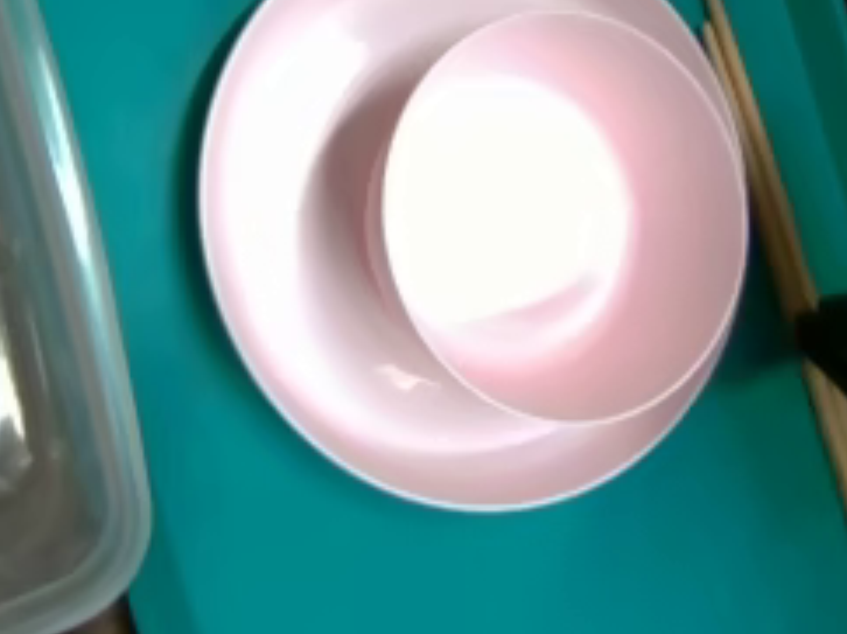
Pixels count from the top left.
Prompt: Depth reading at the pink bowl at 561,183?
Response: 37.5 cm

Prompt: Measure the width of the pink bowl at 561,183 from the image.
Response: 11.5 cm

